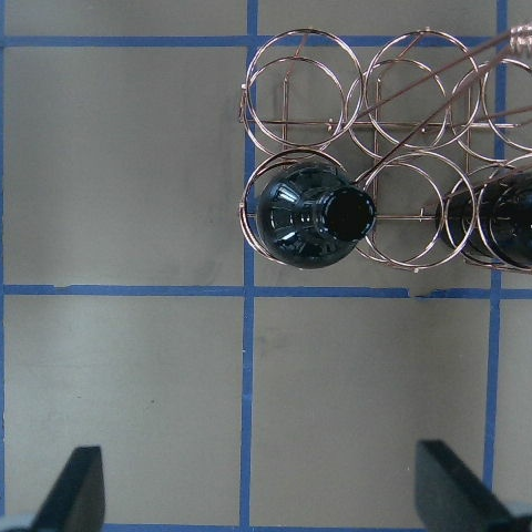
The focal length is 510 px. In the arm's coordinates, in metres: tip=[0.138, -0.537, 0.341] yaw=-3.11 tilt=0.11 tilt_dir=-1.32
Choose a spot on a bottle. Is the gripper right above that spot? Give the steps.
Bottle: at (315, 216)
Spot straight below the gripper: (240, 330)
Error right in the picture: about 0.035 m
Error up in the picture: about 0.083 m
Picture right, in the arm's axes = (cos(yaw), sin(yaw)) = (cos(-3.11), sin(-3.11)) = (-1.000, -0.032)
Picture up, in the arm's axes = (-sin(yaw), cos(yaw)) = (0.032, -1.000)
Move = error right * picture right + error up * picture up = 0.035 * (-1.000, -0.032) + 0.083 * (0.032, -1.000) = (-0.032, -0.084) m
Target = tip + move = (0.138, -0.537) + (-0.032, -0.084) = (0.106, -0.621) m
Distance to move = sqrt((-0.032)^2 + (-0.084)^2) = 0.090 m
Lined up (within 0.02 m)? 0.090 >= 0.02, so no
